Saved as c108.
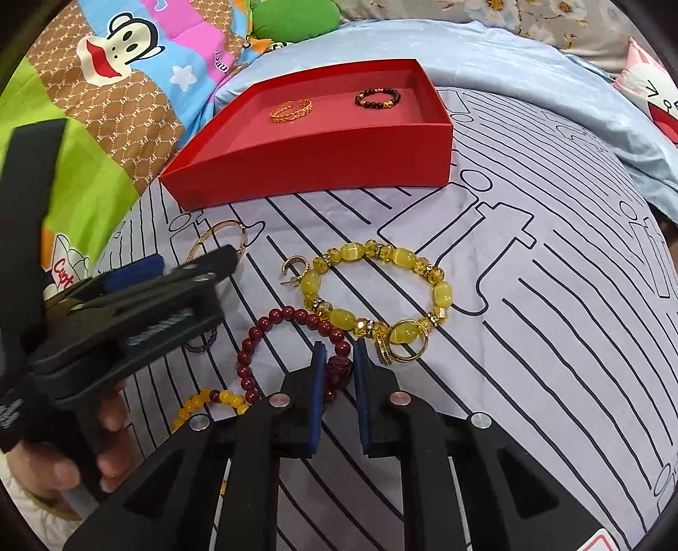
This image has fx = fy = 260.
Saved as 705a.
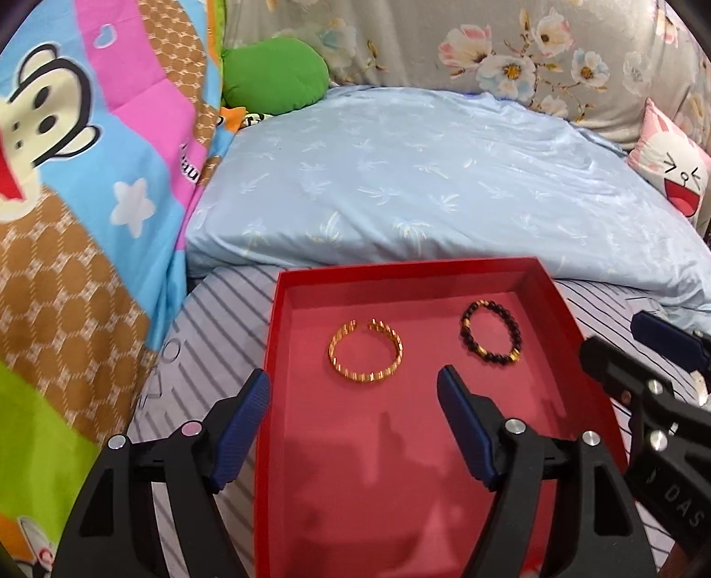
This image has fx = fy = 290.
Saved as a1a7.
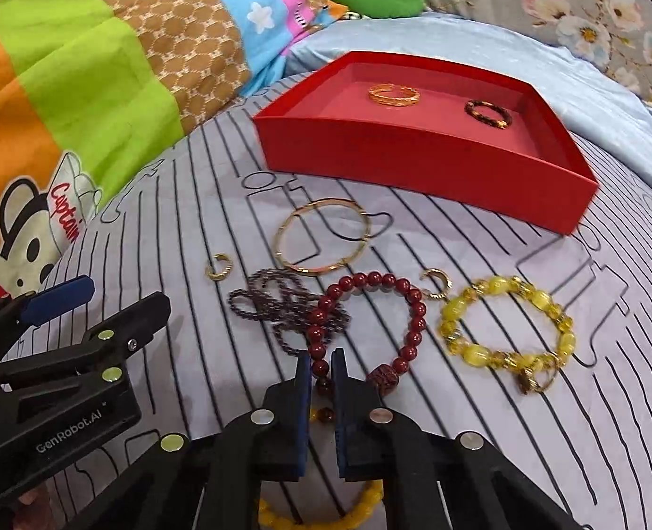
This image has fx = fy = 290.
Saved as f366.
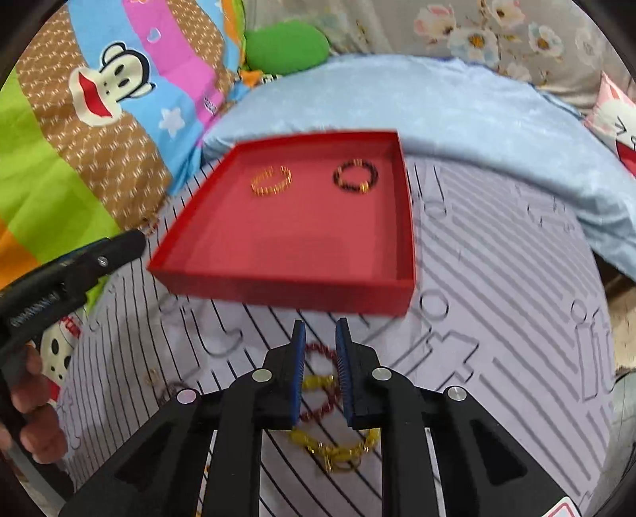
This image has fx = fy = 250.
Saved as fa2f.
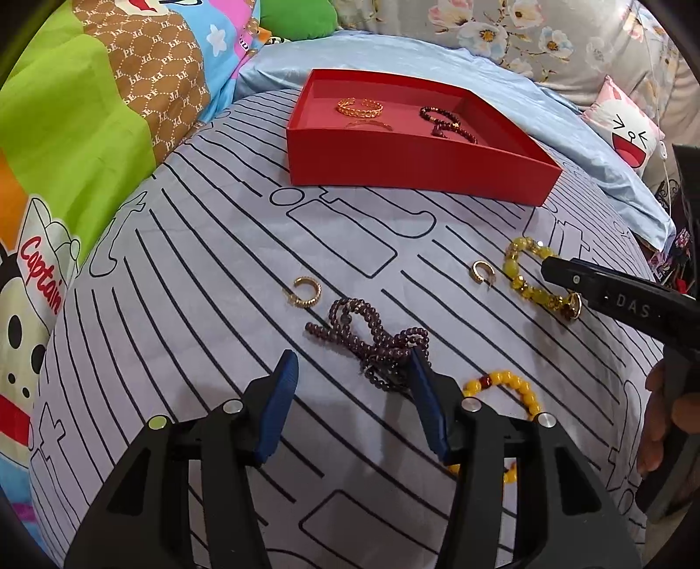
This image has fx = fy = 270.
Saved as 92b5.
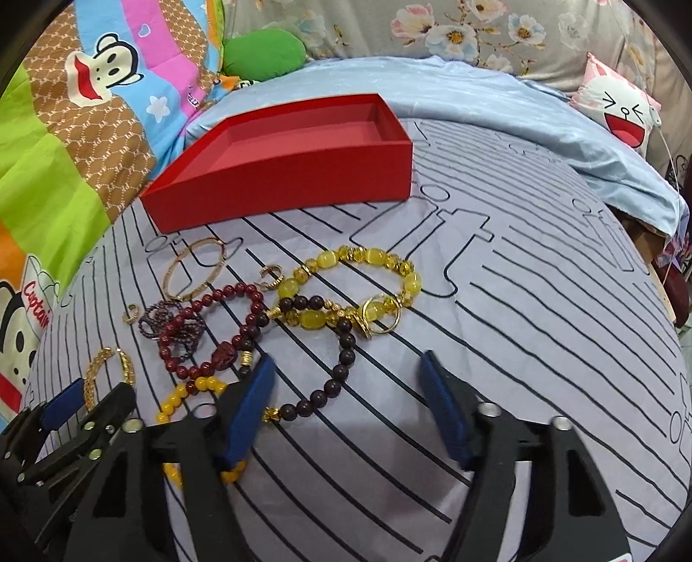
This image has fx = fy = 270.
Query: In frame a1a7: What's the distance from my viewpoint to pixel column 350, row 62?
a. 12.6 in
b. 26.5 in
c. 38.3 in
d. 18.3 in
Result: a
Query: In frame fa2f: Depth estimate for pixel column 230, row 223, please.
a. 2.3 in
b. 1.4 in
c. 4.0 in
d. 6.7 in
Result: d
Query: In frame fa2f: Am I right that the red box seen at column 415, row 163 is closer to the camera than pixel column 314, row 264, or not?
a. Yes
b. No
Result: b
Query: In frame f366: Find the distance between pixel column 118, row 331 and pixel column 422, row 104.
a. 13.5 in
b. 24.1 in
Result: b
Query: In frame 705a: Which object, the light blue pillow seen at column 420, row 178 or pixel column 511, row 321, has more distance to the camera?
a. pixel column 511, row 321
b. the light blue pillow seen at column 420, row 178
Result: b
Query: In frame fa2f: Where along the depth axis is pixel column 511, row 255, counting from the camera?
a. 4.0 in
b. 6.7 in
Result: b
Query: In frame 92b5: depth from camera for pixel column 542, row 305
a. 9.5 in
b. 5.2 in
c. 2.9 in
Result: b
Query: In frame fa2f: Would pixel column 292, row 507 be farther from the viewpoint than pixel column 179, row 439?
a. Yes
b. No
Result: a
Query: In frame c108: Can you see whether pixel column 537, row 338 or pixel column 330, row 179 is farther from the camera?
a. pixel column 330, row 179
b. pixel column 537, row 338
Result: a
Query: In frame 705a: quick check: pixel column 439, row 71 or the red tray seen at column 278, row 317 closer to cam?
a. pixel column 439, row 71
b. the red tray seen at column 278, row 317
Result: b
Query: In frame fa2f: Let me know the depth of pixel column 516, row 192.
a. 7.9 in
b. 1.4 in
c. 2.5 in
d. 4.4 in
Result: a
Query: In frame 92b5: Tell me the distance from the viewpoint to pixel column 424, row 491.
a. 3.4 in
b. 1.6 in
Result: a
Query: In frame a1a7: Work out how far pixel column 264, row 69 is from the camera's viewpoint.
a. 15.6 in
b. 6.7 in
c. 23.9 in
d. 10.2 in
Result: a
